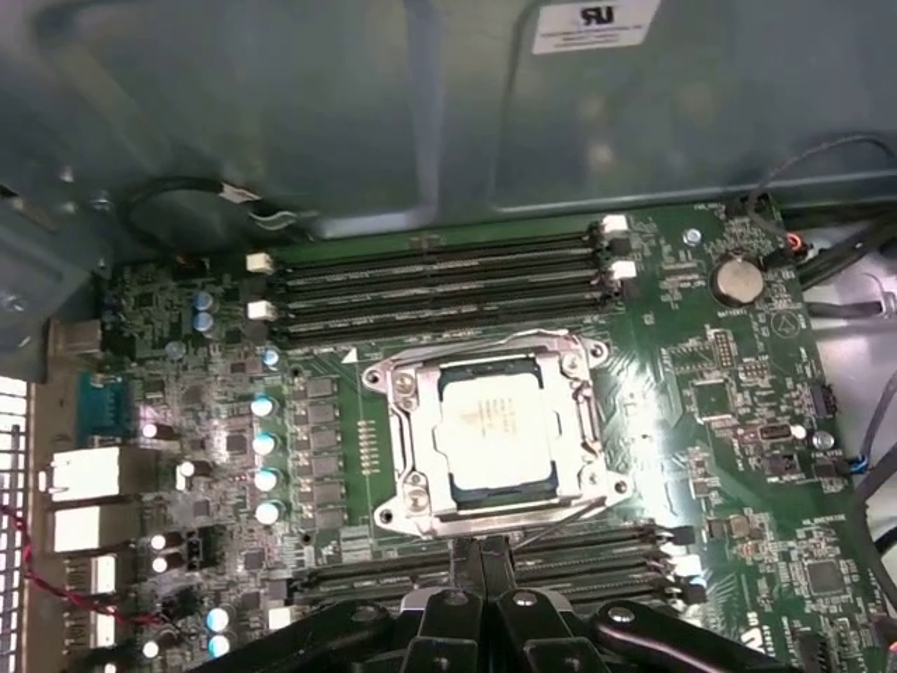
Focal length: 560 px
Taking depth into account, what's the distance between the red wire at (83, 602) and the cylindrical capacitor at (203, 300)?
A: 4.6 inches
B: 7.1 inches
A
